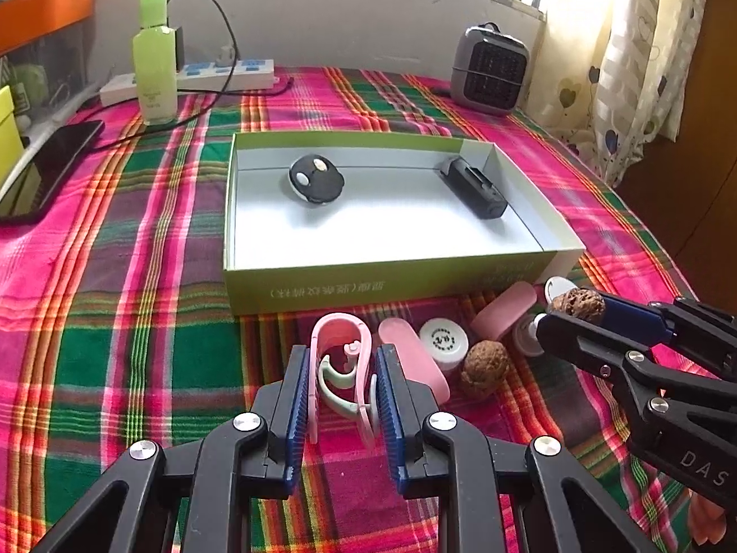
Query: If a printer prints this photo starting from its bottom edge, which of the pink clip or the green bottle at x=155, y=64 gets printed first?
Result: the pink clip
Query: Taking image rows numbered from the top, is the row of the pink clip minus the row of the black round remote positive or negative?
Result: positive
Query: Is the sign of range_to(the power strip) minus range_to(the white jar) positive or negative?
Result: positive
Query: If a torch held at the camera lights two identical objects, which ends up lit more weakly, the power strip or the white jar?
Result: the power strip
Query: When rendering a z-buffer whose values increase with distance from the camera, which has the smaller value, the green bottle at x=155, y=64 or the pink clip?
Result: the pink clip
Query: If this photo were rotated 180 degrees, would the green bottle at x=155, y=64 end up right of centre?
Result: yes
